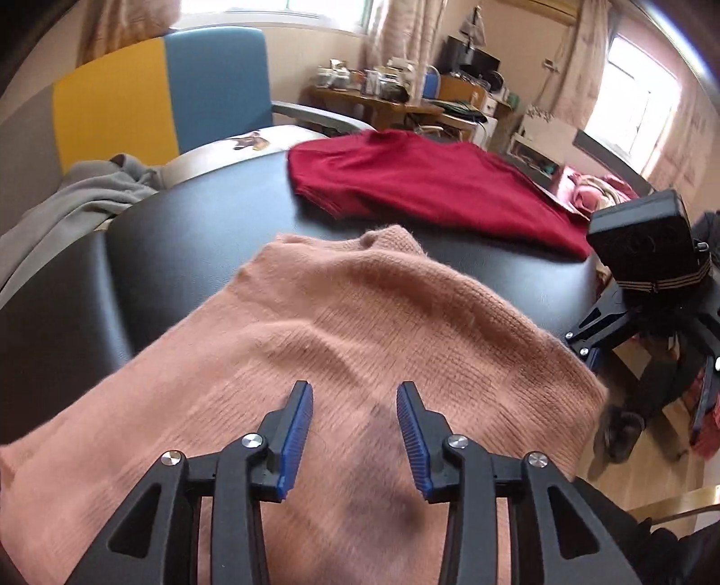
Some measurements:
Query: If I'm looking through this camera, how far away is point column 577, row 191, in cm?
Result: 79.7 cm
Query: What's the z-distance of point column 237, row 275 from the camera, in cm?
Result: 18.0 cm
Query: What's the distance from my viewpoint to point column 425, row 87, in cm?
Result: 128.3 cm
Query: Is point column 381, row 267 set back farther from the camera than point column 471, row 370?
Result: yes
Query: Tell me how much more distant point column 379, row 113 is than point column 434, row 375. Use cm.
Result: 85.0 cm
